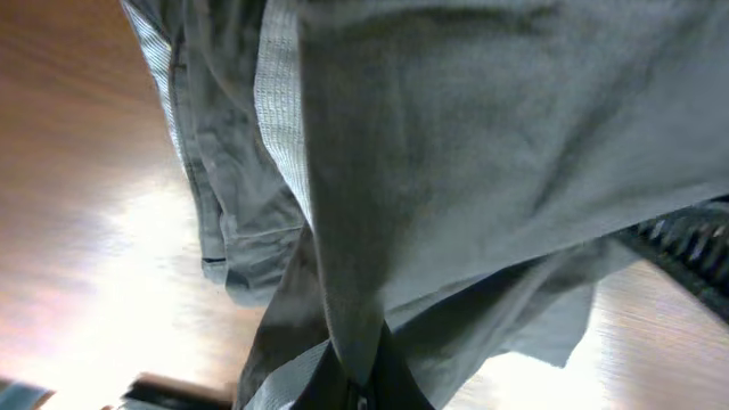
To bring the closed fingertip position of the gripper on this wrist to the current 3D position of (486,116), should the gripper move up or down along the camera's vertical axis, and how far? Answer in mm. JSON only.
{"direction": "up", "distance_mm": 81}

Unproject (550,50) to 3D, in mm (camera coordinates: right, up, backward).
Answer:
(97, 82, -192)

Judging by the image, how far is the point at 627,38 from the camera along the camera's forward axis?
192mm

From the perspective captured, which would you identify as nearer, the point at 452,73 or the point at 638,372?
the point at 452,73

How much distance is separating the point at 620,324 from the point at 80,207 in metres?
0.461

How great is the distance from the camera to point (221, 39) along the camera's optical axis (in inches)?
7.69

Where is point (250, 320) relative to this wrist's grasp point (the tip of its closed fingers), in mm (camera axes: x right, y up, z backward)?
(-108, -74, -251)

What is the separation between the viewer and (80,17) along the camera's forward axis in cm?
23.9

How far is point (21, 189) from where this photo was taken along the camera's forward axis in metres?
0.309

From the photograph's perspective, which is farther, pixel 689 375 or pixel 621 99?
pixel 689 375

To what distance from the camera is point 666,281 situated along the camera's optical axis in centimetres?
27.9

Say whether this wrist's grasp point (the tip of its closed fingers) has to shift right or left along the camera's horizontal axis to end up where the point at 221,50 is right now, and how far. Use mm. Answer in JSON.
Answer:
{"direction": "left", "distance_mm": 76}

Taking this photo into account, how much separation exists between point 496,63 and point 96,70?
0.263 meters

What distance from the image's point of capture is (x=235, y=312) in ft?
1.131

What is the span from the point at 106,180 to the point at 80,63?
0.089 m

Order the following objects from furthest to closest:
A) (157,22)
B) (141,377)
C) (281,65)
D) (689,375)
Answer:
(141,377) > (689,375) > (157,22) > (281,65)

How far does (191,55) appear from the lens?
208 millimetres

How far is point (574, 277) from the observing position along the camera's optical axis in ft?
0.859

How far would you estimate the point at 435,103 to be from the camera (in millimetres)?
193

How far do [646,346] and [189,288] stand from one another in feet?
1.315

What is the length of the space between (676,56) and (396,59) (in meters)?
0.147

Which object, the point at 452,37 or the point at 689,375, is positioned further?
the point at 689,375

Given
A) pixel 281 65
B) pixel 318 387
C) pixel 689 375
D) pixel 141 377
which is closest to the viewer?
pixel 318 387

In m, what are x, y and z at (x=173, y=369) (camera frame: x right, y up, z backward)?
(-0.207, -0.176, -0.395)

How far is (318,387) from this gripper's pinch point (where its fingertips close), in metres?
0.035

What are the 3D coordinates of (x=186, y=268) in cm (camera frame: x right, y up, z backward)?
(-15.9, -5.5, -32.7)

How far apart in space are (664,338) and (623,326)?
0.036 meters
